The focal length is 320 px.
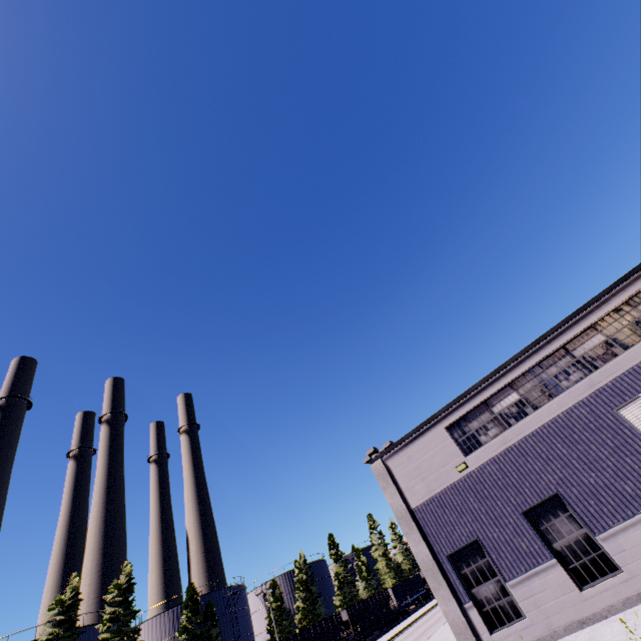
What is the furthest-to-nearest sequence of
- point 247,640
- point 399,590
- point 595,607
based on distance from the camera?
point 399,590, point 247,640, point 595,607

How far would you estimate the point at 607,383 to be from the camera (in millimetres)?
11977

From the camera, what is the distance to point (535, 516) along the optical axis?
39.2 ft

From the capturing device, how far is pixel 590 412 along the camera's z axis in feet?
39.3

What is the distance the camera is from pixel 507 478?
1276cm

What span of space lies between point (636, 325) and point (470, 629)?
42.3ft

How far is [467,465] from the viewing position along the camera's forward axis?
13.7 m

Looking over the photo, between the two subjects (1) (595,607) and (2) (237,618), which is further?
(2) (237,618)

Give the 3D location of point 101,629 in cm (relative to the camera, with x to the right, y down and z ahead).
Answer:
(-2223, 3139, 3256)

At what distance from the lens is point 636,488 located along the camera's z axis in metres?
10.6

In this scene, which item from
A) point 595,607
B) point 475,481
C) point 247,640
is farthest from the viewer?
point 247,640

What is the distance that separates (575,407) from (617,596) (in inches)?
228

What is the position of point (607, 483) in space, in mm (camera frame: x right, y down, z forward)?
(9876, 5602, 11031)

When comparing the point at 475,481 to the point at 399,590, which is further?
the point at 399,590

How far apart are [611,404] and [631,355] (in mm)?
1988

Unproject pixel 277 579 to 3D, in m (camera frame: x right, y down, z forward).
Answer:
(-7.99, 48.62, 60.19)

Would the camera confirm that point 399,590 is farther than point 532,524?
Yes

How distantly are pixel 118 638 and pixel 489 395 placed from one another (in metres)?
42.9

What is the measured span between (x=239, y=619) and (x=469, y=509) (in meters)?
53.8

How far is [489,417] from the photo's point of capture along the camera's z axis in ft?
46.1

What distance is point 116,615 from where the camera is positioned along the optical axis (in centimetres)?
3422

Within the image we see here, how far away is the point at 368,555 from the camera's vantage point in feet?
252

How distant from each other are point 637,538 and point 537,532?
2.76 m
